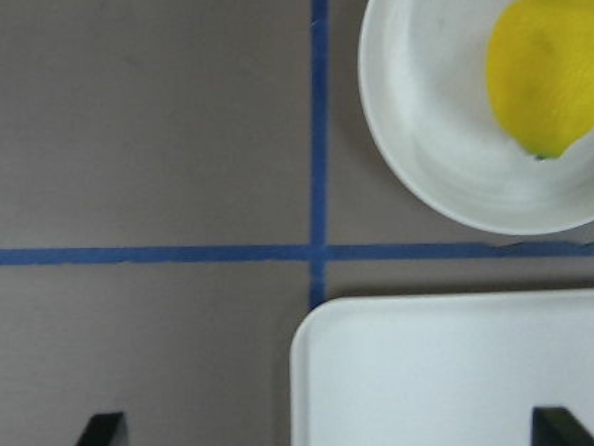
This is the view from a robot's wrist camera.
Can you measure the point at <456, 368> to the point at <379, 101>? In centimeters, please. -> Around 17.6 cm, point to point.
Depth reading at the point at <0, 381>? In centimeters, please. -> Somewhere near 41.1 cm.
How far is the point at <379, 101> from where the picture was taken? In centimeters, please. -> 37.3 cm.
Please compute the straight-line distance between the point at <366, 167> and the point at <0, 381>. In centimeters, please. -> Approximately 26.2 cm.
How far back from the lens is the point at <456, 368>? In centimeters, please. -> Looks like 42.5 cm.
